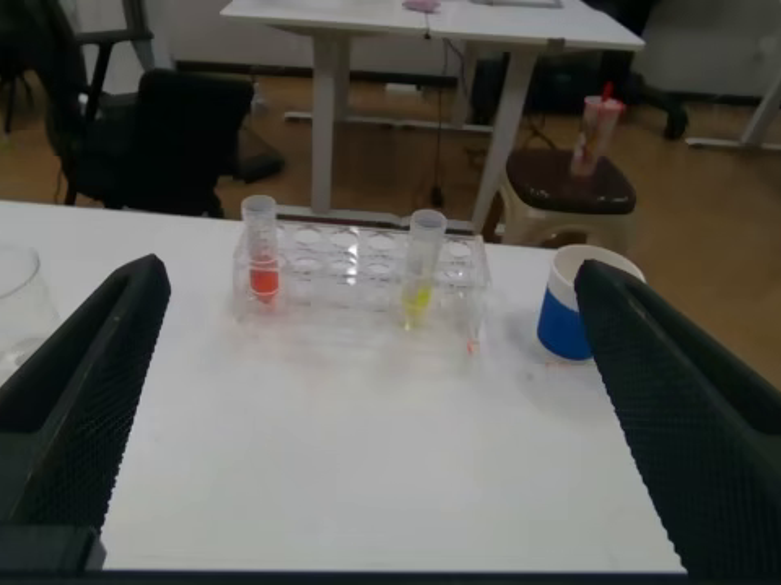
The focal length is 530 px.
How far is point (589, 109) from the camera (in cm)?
123.7
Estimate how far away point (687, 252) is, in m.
1.915
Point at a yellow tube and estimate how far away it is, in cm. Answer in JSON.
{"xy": [420, 268], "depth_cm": 48.2}
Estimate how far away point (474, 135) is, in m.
2.646
